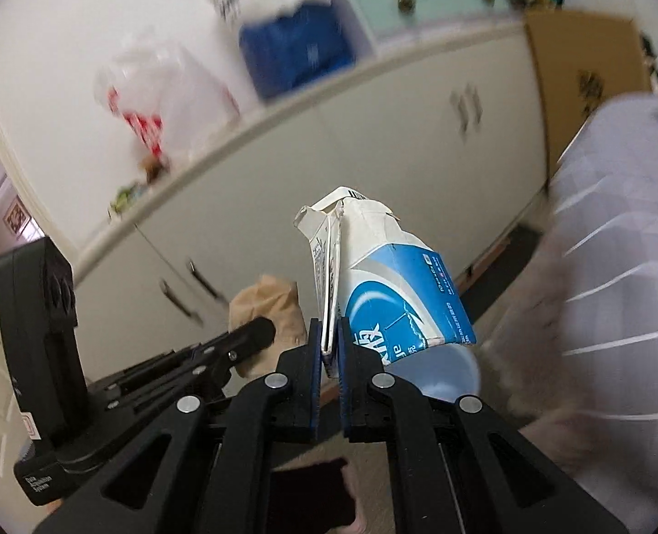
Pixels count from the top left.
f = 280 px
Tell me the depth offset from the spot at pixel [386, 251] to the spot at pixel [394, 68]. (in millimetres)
Roughly 326 millimeters.
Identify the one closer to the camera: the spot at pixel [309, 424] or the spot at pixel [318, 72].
the spot at pixel [309, 424]
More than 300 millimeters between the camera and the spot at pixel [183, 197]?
yep
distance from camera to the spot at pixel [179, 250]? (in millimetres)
It's 454 millimeters away.
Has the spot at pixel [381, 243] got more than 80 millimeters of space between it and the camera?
yep
